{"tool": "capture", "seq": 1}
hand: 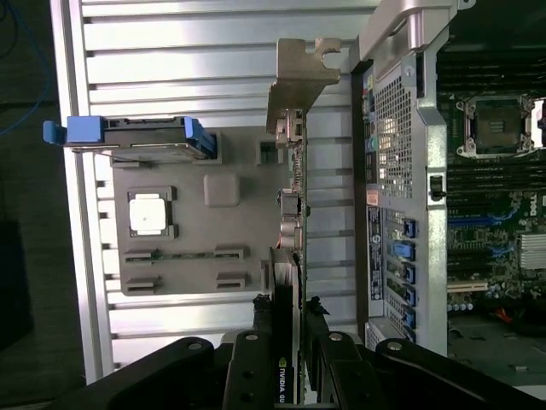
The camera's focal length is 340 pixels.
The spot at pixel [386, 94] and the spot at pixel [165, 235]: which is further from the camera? The spot at pixel [165, 235], I'd say.
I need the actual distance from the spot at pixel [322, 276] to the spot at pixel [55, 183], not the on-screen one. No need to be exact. Close to 50 inches.
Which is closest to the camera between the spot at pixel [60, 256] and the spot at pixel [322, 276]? The spot at pixel [322, 276].
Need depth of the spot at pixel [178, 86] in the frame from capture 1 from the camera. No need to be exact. 16 inches from the camera.
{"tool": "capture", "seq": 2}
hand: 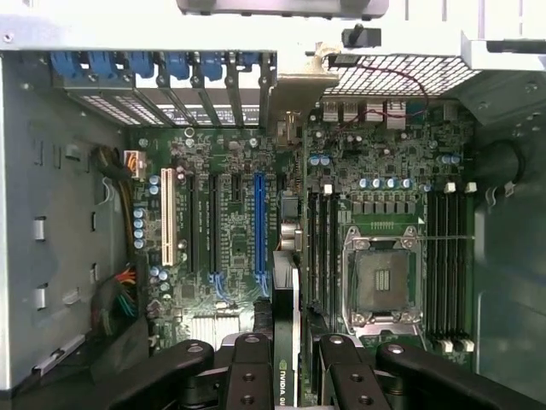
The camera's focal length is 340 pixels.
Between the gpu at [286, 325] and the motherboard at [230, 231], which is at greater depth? The motherboard lies farther out.
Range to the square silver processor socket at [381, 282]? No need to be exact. Estimated at 12 inches.
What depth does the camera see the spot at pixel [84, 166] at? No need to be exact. Depth: 9 inches.
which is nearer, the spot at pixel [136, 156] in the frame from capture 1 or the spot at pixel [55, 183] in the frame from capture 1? Should be the spot at pixel [136, 156] in the frame from capture 1.
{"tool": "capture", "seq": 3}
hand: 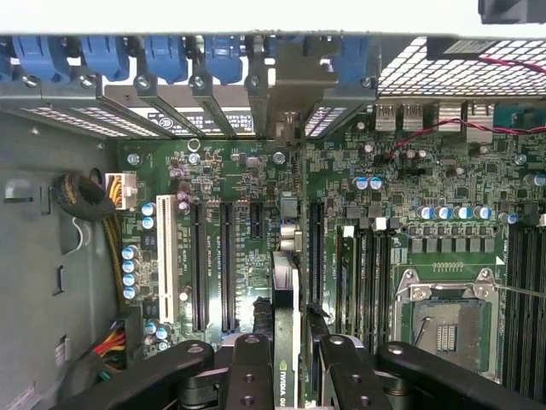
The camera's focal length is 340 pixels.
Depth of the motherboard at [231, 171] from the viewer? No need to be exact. Maybe 9 inches.
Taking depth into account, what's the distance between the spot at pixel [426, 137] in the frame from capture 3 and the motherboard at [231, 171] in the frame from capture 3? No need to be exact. It comes to 5 inches.
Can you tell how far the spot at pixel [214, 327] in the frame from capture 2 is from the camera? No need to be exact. 12 inches, roughly.
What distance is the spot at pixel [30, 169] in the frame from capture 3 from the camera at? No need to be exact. Maybe 6 inches.
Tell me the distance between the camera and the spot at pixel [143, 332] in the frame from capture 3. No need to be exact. Roughly 9 inches.
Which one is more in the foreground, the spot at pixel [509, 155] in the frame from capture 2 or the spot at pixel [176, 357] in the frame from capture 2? Going with the spot at pixel [176, 357] in the frame from capture 2.
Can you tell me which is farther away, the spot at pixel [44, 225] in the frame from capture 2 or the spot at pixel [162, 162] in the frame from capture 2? The more distant is the spot at pixel [162, 162] in the frame from capture 2.
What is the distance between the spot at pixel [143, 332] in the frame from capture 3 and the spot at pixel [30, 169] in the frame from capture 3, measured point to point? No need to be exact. The distance is about 5 inches.
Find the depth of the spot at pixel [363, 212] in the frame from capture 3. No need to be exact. It's about 9 inches away.
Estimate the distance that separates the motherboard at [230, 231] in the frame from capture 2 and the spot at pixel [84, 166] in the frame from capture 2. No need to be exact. Best guess: 5 inches.
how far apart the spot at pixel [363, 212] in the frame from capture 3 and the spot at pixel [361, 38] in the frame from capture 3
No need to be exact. About 6 inches apart.
